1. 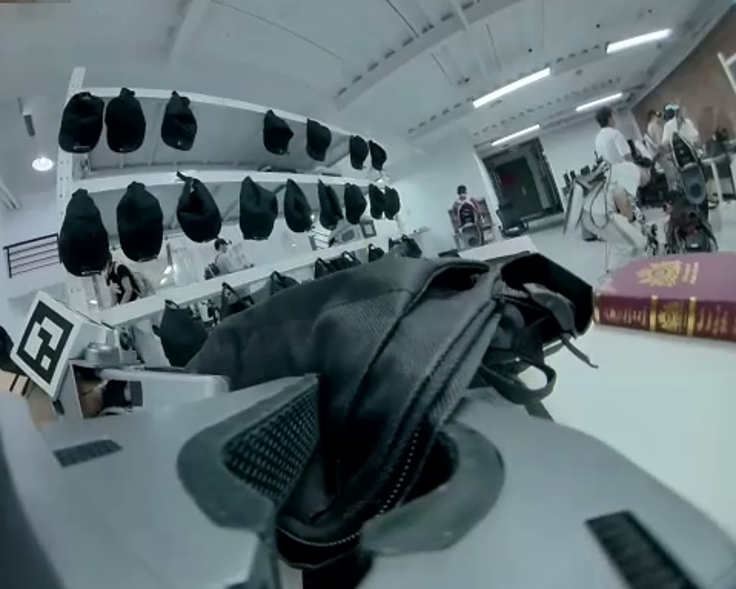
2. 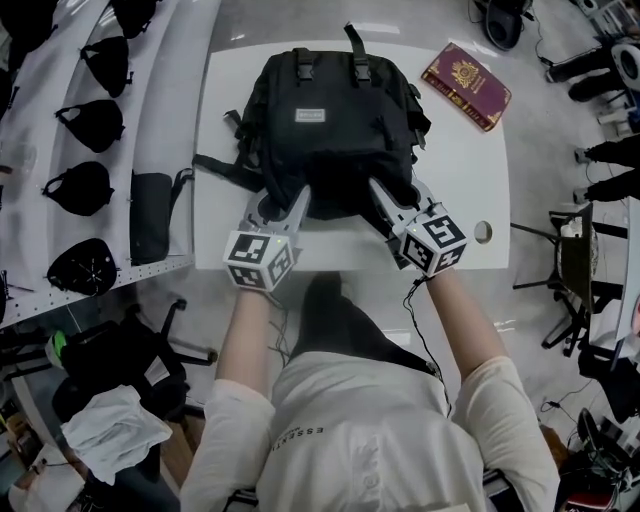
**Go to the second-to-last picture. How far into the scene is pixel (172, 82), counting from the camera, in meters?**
1.05

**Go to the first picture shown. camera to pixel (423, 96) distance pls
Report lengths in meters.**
2.65

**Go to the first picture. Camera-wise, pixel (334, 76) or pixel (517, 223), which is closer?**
pixel (334, 76)

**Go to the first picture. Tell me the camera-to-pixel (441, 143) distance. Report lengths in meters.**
4.33

